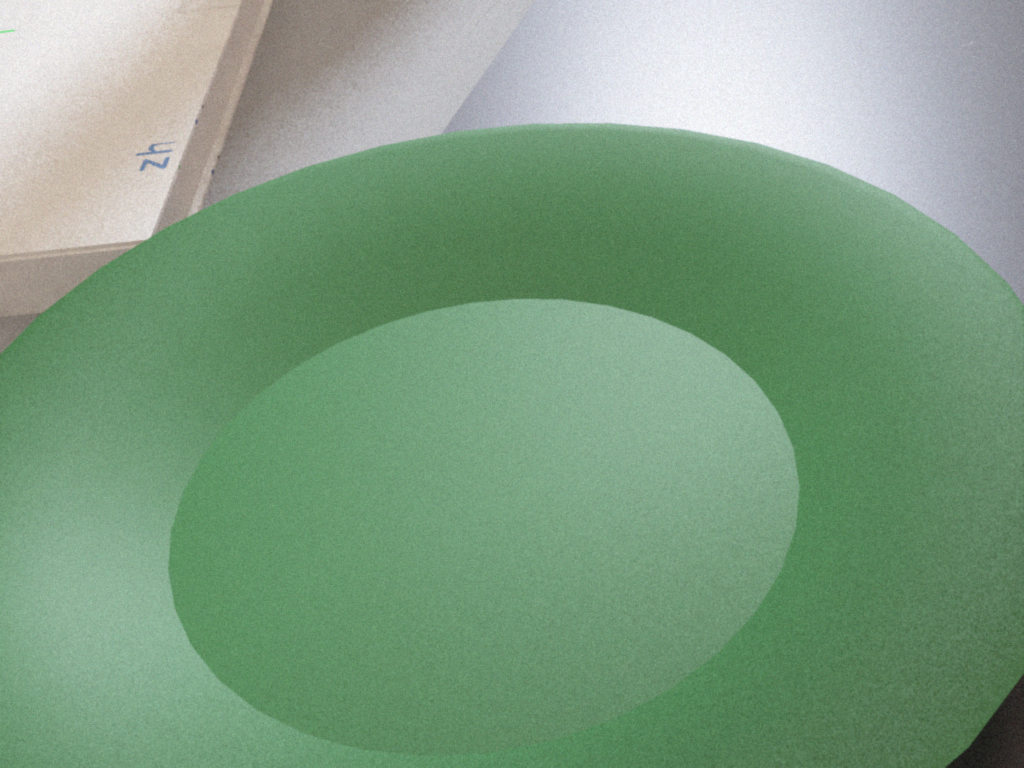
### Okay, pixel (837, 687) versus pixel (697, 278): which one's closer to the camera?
From the camera's viewpoint, the closer of pixel (837, 687) and pixel (697, 278) is pixel (837, 687).

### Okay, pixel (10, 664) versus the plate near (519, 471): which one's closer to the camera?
From the camera's viewpoint, the closer of pixel (10, 664) and the plate near (519, 471) is pixel (10, 664).

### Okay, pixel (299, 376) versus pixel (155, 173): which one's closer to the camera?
From the camera's viewpoint, the closer of pixel (299, 376) and pixel (155, 173) is pixel (299, 376).

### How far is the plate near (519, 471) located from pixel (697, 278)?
The plate near (519, 471) and pixel (697, 278) are 5.3cm apart.

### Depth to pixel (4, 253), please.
The range from the camera to pixel (4, 253) is 28.6cm.

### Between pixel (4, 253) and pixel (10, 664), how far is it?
The estimated distance from pixel (4, 253) to pixel (10, 664) is 11.4cm.

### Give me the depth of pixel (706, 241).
Looking through the camera, pixel (706, 241) is about 25.9cm away.

